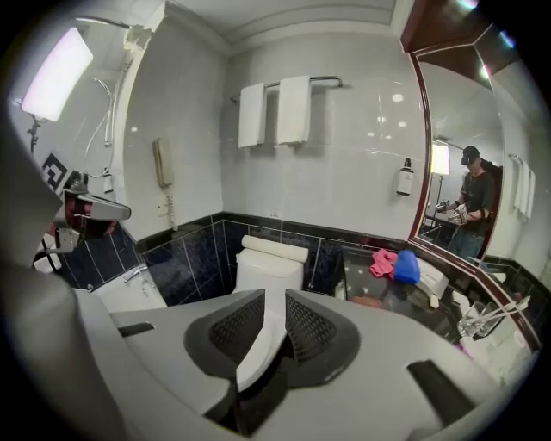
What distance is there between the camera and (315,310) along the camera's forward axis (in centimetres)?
7.0

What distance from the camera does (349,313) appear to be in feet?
0.202

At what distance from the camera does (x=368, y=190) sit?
1.723ft

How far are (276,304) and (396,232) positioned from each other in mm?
746

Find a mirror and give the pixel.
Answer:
[464, 197]

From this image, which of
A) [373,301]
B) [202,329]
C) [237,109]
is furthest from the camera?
[237,109]

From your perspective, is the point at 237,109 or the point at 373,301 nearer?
the point at 373,301

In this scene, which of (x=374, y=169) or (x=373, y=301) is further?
(x=374, y=169)

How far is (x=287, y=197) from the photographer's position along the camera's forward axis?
0.687 meters

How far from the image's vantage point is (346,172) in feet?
1.774

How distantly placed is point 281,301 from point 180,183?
833 mm

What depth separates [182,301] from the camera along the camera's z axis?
634 mm

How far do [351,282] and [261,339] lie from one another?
1.639ft

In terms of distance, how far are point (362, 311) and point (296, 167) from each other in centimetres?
65.4

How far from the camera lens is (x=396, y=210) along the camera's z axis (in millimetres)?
492

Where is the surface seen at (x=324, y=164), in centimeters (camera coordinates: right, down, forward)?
(22.8, -28.0, 56.8)

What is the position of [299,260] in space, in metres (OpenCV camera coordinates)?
(0.125, 0.202, 0.693)

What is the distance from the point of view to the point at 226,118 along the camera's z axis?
66.7cm
